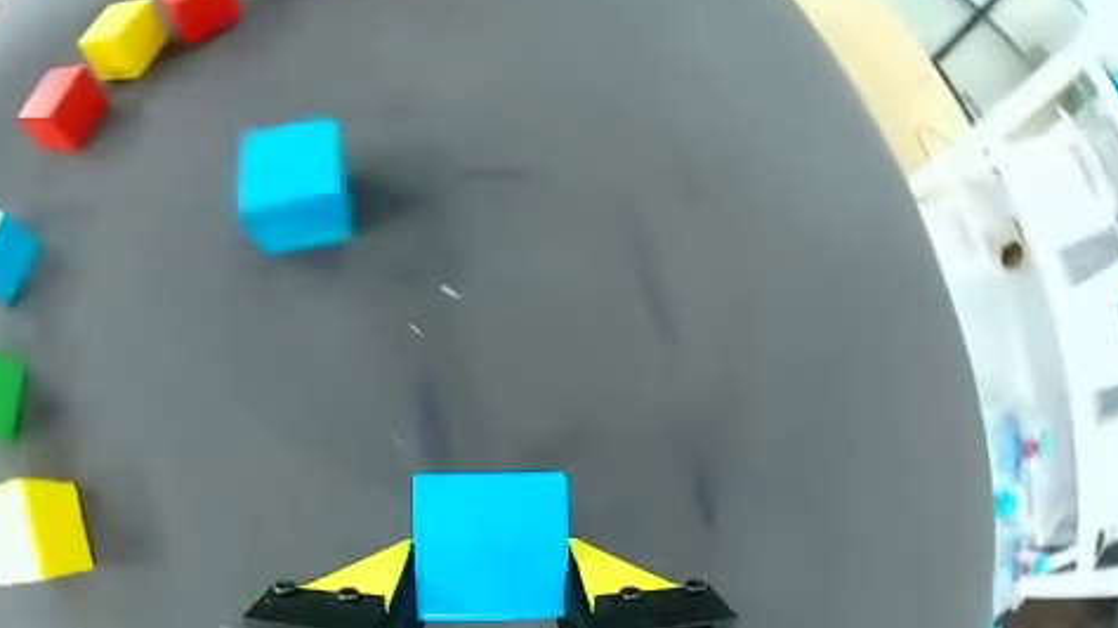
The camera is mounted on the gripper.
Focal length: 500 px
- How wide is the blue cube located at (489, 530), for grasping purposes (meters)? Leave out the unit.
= 0.030
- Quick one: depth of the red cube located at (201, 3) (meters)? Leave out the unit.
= 0.152
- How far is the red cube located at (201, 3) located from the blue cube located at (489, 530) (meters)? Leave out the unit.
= 0.250
